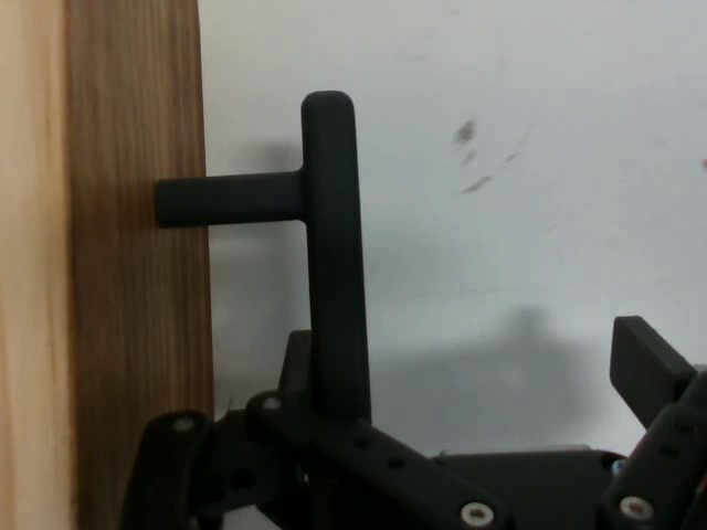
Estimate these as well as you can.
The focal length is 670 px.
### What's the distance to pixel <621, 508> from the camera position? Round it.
Depth: 0.09 m.

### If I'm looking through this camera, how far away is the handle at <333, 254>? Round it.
0.15 m from the camera.

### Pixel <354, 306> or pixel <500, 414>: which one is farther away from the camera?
Pixel <500, 414> is deeper.

